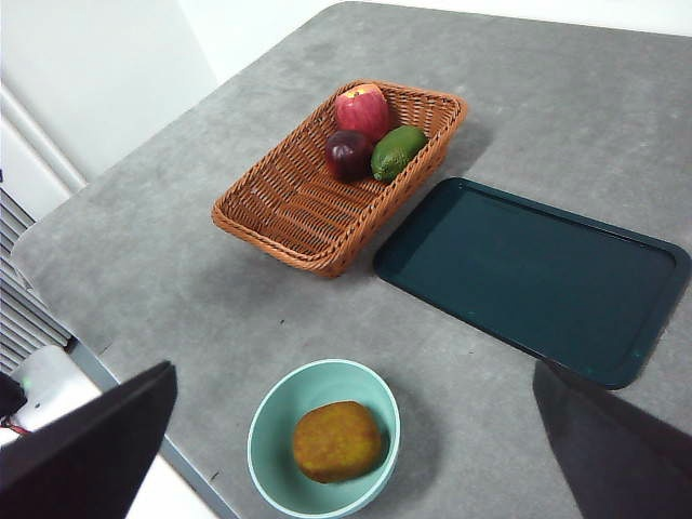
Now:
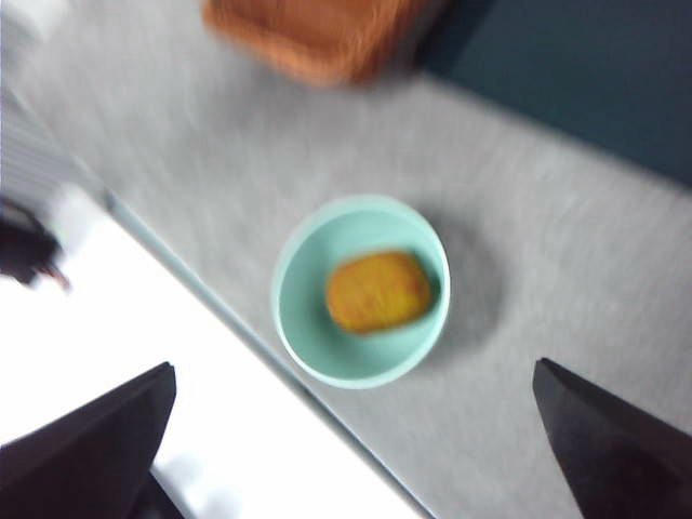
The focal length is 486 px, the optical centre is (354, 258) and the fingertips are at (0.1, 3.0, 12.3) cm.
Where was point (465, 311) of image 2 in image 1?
[408, 463]
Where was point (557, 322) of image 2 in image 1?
[482, 474]
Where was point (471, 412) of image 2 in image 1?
out of view
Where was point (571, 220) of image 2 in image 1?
[489, 390]
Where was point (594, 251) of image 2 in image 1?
[506, 416]
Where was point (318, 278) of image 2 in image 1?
[286, 425]
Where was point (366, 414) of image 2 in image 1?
out of view
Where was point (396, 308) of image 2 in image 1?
[353, 452]
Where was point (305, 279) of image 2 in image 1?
[274, 425]
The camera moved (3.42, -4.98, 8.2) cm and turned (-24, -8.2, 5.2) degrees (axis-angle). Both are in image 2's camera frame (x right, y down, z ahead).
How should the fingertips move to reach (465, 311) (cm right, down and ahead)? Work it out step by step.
Match in image 1: (408, 463)
Lens distortion: small
Corrected for the turn = (408, 463) rotated by (24, 8.2, -5.2) degrees = (482, 242)
Parallax in y = 242 - 311 = -69 px
Pixels from centre = 242 - 258 = -16 px
Depth = (focal length * move down - pixels from centre * move ahead) / parallax = (486 * (-4.98) - (-16) * 8.2) / (-69) = (-2420.28 - (-131.2)) / (-69) = -2289.08 / (-69) = 33.2 cm
Right of the camera = (x - centre x) * depth / focal length = (465 - 354) * 33.2 / 486 = 7.6 cm
Down from the camera = (y - centre y) * depth / focal length = (311 - 258) * 33.2 / 486 = 3.6 cm
Offset = (right, down, depth) - fingertips = (7.6, 3.6, 33.2) - (0.1, 3.0, 12.3) = (7.5, 0.6, 20.9) cm
Would closing now pinch that exact spot? no
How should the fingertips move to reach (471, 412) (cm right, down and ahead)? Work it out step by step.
Match in image 1: out of view, so can't triangulate
Estimated depth ≈ 30.9 cm
Right of the camera = (x - centre x) * depth / focal length = (471 - 354) * 30.9 / 486 = 7.4 cm
Down from the camera = (y - centre y) * depth / focal length = (412 - 258) * 30.9 / 486 = 9.8 cm
Offset = (right, down, depth) - fingertips = (7.4, 9.8, 30.9) - (0.1, 3.0, 12.3) = (7.3, 6.8, 18.6) cm
Would closing now pinch that exact spot? no
